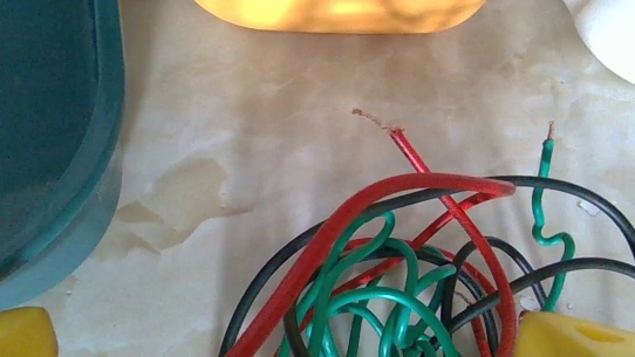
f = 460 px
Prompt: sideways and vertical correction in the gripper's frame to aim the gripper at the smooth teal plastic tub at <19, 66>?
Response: 0.098m to the left, 0.031m up

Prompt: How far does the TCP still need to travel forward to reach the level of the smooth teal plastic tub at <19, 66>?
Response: Approx. 0.098m

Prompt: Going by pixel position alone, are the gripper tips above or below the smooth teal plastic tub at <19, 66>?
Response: Below

